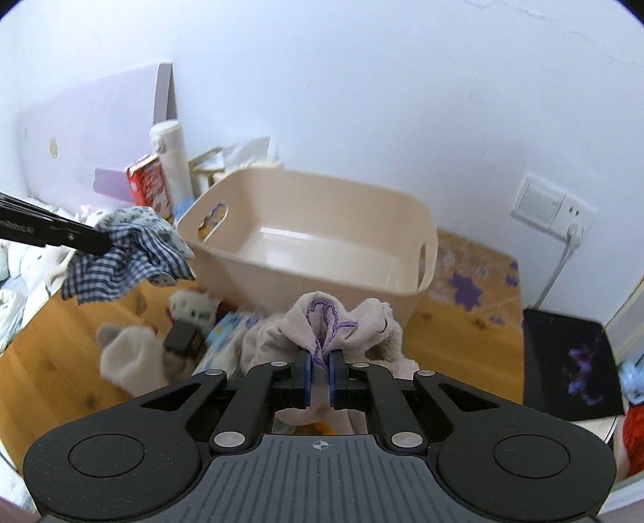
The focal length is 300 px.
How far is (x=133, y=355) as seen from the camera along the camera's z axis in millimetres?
242

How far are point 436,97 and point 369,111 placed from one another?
121 millimetres

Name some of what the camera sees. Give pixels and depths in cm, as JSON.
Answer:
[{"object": "beige sock", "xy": [322, 322], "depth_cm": 12.5}]

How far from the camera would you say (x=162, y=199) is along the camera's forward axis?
47.4cm

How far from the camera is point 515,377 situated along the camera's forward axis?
1.000 feet

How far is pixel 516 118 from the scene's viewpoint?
0.353m

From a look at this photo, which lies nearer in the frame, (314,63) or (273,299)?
(273,299)

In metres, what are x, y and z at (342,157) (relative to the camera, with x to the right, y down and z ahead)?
(0.034, -0.199, 0.529)

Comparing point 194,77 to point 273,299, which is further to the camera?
point 194,77

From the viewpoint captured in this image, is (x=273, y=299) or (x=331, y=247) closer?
(x=273, y=299)

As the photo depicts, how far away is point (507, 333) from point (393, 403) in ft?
1.275

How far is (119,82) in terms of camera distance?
0.533 meters

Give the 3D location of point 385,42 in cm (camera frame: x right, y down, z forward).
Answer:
(10.1, -36.2, 37.6)

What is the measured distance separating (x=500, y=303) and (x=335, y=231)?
11.32 inches

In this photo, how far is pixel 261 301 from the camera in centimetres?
31.7

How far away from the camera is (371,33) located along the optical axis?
37.6cm

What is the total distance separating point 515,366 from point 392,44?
20.47 inches

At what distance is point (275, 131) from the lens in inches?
21.88
